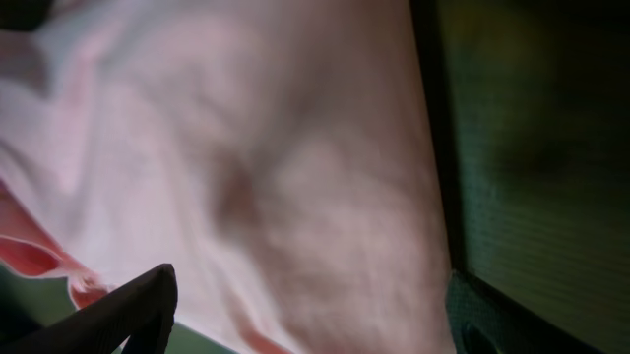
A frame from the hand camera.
the pink cloth near (277, 177) along-axis offset from the fingertips	5 cm
the pink cloth near (277, 177) left or right of hand	left
Up or down in image to aim the fingers at the pink cloth near (277, 177)	up
